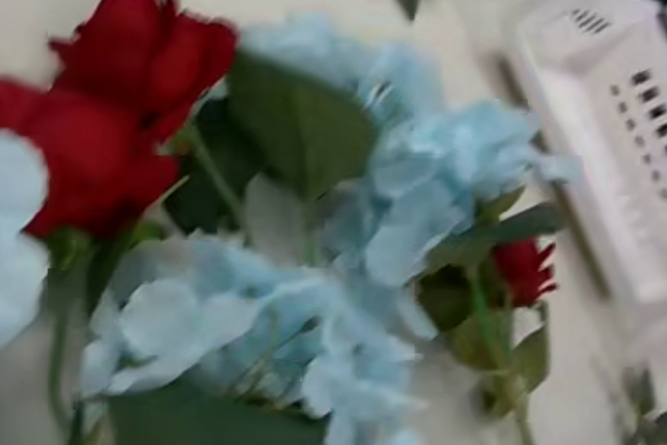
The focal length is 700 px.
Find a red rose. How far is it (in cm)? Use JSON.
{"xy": [140, 50], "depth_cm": 31.0}
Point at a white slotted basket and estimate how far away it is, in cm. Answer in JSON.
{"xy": [597, 66], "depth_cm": 92.5}
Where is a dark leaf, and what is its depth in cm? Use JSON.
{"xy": [311, 136], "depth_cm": 37.1}
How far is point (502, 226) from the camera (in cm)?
38.0
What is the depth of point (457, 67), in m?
0.700
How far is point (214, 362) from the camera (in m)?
0.295
